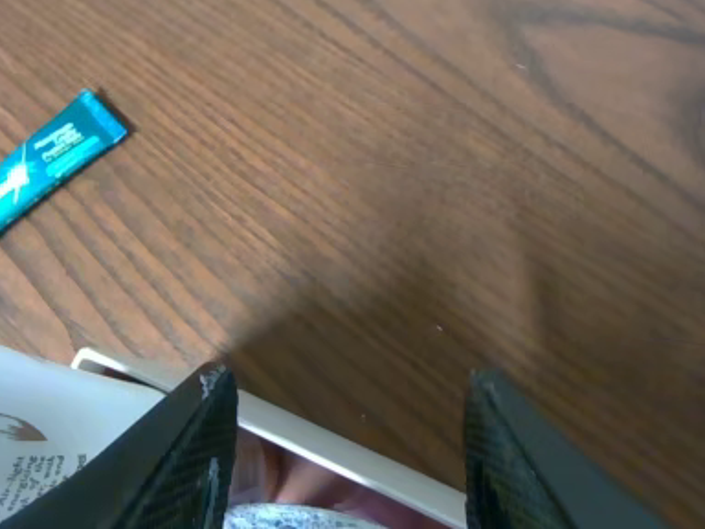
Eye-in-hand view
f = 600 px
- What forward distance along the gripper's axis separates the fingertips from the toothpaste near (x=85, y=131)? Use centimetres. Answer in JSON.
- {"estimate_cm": 19.5}
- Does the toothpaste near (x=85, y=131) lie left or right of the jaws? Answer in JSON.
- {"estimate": "left"}
